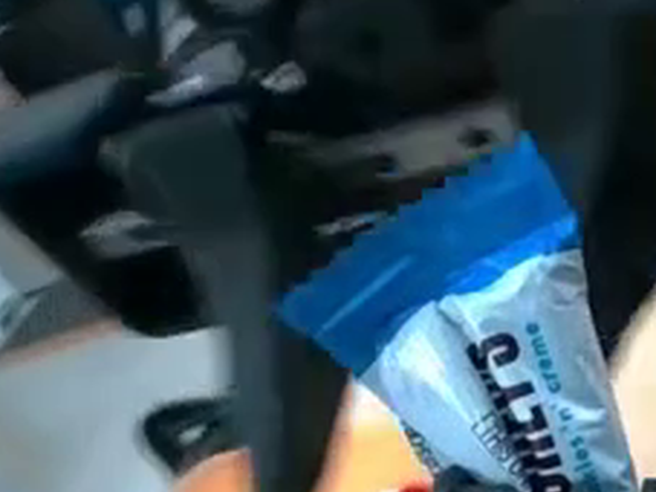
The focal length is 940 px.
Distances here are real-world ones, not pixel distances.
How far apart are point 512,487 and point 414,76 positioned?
0.341 ft

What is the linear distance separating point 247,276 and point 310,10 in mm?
54

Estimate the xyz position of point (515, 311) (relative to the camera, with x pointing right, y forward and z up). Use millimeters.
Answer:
(20, 97, -7)

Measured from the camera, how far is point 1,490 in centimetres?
297.9

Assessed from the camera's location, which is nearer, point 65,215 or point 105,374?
point 65,215

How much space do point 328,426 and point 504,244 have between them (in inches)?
2.98

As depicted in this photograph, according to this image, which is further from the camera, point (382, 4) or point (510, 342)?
point (382, 4)

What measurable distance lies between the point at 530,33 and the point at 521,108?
1.2 cm

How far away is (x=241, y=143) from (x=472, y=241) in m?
0.086

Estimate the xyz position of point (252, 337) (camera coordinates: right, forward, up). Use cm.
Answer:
(-1.2, 16.1, -1.5)

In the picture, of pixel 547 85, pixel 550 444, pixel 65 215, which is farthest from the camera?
pixel 65 215

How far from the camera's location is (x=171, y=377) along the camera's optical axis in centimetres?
292.0

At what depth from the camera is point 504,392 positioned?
0.318ft

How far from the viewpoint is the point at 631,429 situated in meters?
0.436

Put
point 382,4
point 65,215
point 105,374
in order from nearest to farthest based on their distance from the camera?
point 382,4
point 65,215
point 105,374

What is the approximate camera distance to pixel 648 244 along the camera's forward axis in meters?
0.160

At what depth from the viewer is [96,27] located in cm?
422.1

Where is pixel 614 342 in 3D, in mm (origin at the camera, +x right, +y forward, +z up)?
(47, 147, -15)

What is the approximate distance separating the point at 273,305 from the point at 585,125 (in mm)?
60

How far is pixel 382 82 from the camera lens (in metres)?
0.185

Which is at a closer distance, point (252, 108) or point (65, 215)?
point (252, 108)

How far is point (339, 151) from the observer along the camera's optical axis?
0.632 ft

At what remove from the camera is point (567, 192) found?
144 mm
